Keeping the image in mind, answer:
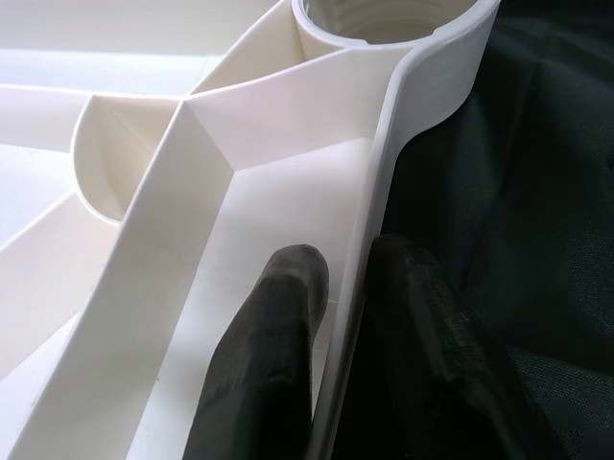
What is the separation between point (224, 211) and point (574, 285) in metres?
0.113

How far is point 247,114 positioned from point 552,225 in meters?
0.098

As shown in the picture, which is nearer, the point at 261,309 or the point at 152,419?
the point at 261,309

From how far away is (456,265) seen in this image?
0.109 meters

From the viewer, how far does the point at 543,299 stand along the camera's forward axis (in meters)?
0.097

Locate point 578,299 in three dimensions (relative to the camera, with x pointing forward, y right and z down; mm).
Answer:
(95, 66, 17)

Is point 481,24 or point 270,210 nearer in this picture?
point 481,24

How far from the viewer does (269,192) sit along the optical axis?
14.7cm

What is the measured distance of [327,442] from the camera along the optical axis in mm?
71

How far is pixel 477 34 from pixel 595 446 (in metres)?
0.098

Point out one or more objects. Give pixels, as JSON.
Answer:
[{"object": "corner socket", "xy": [383, 20]}]

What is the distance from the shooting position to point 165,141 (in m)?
0.122

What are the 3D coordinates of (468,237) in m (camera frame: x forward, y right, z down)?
(0.113, 0.047, 0.002)

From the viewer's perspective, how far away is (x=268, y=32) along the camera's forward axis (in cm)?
14.0

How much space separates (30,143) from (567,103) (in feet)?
0.777

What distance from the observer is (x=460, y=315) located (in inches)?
2.44

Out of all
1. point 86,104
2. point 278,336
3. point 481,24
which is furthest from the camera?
point 86,104

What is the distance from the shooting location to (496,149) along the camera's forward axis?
0.406ft
